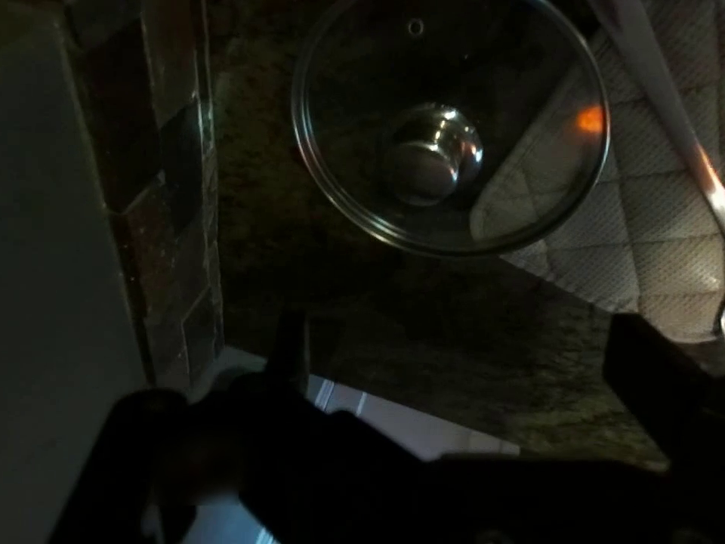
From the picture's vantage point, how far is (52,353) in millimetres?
309

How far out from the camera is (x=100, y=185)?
0.983 ft

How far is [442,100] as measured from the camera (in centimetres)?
33.2

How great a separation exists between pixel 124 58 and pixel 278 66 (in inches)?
4.05

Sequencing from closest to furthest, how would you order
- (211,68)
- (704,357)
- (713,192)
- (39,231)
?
(39,231) → (713,192) → (211,68) → (704,357)

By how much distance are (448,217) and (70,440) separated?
0.958ft

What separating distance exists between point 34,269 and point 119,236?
0.065m

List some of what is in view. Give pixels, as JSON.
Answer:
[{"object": "glass lid", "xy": [451, 128]}]

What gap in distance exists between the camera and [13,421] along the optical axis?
0.961 ft

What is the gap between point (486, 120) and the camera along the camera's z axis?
331 millimetres

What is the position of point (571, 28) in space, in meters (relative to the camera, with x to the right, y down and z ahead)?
(0.104, -0.121, 0.279)

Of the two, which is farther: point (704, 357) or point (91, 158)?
point (704, 357)

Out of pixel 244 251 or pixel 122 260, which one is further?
pixel 244 251

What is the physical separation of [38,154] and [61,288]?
0.265ft

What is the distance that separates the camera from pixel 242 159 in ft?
1.361

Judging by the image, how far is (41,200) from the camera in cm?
26.0

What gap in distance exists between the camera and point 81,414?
0.361 metres

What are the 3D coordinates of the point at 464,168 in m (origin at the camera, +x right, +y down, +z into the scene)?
(0.058, -0.059, 0.318)
